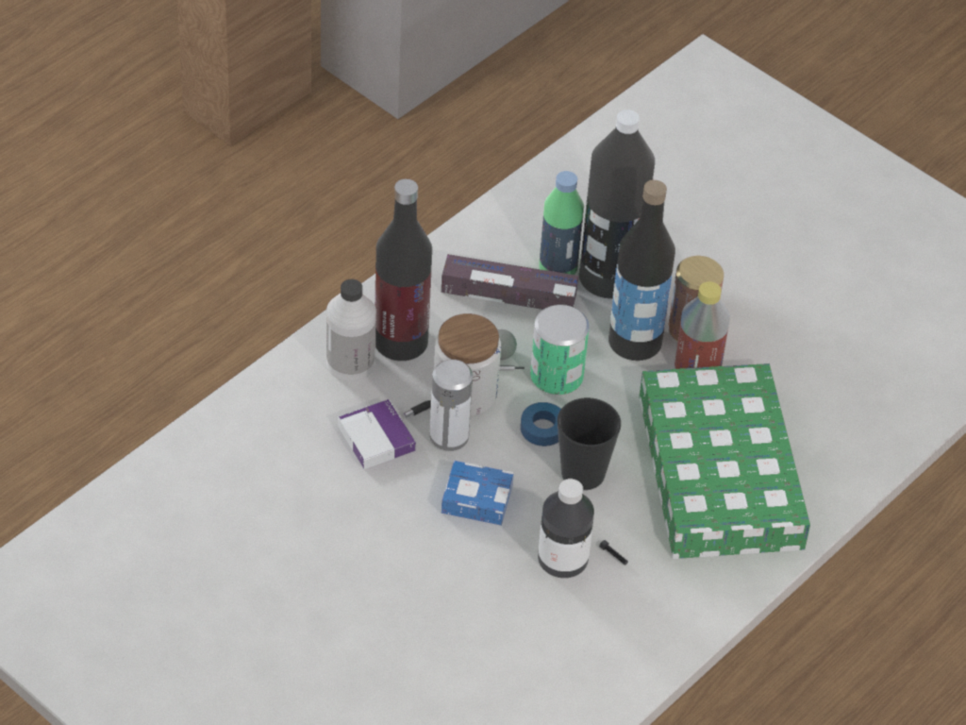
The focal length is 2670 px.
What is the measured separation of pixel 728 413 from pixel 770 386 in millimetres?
78

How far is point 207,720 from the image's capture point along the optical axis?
3287 mm

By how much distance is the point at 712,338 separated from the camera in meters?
3.602

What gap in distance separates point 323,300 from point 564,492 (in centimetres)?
156.1

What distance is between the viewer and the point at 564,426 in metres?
3.530

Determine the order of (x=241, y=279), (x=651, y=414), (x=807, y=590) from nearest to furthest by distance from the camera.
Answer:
1. (x=651, y=414)
2. (x=807, y=590)
3. (x=241, y=279)

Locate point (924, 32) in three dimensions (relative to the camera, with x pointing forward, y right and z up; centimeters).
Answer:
(541.5, 89.7, 66.9)

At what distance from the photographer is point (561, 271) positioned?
3.794 meters

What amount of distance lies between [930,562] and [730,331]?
94.3cm

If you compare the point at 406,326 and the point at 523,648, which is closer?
the point at 523,648

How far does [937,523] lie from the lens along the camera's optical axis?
4573 millimetres

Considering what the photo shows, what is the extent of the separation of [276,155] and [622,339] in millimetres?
1565

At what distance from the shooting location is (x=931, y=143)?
5.200 meters

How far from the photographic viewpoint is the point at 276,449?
3577mm

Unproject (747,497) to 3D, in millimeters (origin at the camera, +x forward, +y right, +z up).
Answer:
(3490, 346, -176)

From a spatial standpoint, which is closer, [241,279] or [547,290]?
[547,290]

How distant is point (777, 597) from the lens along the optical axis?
11.340ft
